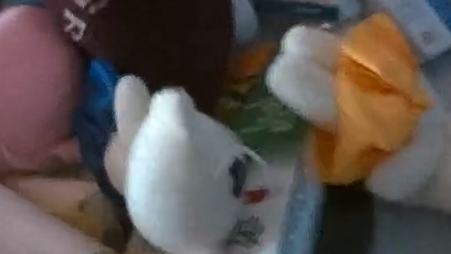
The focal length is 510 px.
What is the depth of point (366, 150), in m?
0.183
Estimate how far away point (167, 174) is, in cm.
15.7
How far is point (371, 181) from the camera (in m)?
0.189
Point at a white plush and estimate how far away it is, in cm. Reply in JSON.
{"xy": [173, 159], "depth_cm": 15.7}
